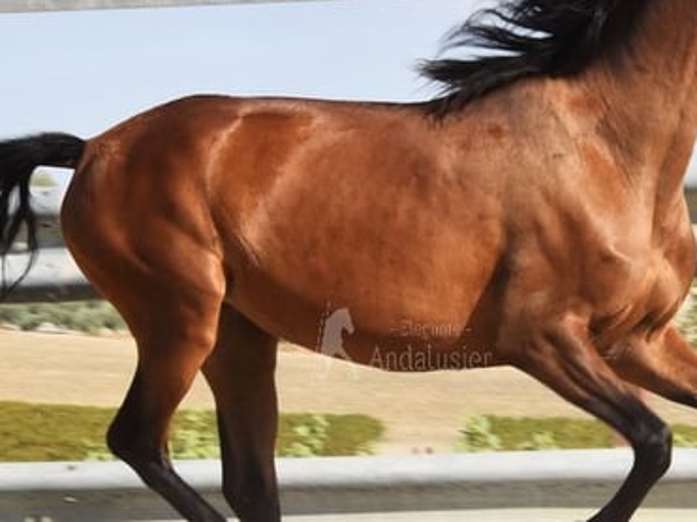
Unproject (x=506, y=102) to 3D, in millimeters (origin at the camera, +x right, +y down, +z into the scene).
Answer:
(406, -408, 10927)

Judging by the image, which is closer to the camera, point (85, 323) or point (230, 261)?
point (230, 261)

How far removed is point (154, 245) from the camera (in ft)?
36.2

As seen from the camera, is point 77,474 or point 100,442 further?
point 100,442

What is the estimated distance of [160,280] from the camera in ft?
36.2

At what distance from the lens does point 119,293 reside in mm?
11189

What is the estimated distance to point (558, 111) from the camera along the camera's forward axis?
10892mm

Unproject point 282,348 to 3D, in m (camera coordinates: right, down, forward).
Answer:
(-0.24, 0.32, 15.55)

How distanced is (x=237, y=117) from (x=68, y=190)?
554 mm

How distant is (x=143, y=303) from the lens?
11.1 meters

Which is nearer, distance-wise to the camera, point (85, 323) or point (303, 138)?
point (303, 138)

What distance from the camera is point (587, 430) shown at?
52.3 feet

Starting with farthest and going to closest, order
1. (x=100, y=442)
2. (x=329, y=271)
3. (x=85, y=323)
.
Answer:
(x=85, y=323) → (x=100, y=442) → (x=329, y=271)

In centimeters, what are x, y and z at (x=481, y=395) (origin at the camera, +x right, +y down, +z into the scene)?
(52, 52, 1649)

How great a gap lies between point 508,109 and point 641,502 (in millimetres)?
1078

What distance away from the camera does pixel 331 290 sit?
10.9 meters

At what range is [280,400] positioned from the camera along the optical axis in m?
15.9

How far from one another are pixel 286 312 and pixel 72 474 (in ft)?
3.18

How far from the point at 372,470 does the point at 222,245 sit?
0.80m

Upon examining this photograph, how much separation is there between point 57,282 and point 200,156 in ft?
3.22

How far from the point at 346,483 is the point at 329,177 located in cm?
94

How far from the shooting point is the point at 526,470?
1119cm

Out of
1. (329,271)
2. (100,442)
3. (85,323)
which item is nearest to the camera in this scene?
(329,271)
